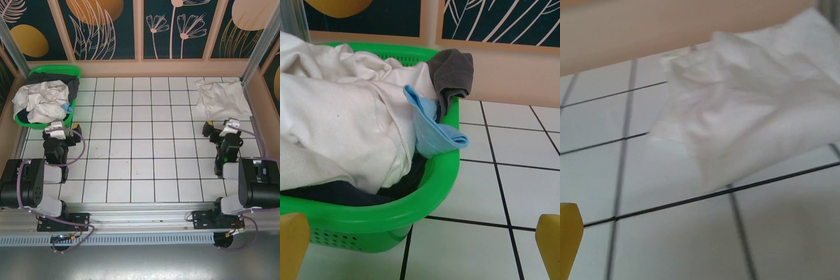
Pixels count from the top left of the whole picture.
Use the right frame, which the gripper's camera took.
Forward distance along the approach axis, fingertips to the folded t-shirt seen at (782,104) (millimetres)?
172 mm along the approach axis.
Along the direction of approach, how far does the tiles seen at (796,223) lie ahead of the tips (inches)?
3.0 in in the pointing direction.
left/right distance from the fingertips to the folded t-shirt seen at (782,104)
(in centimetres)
6.5 cm right, roughly.
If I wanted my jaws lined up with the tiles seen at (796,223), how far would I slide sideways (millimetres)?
Approximately 60 mm right.
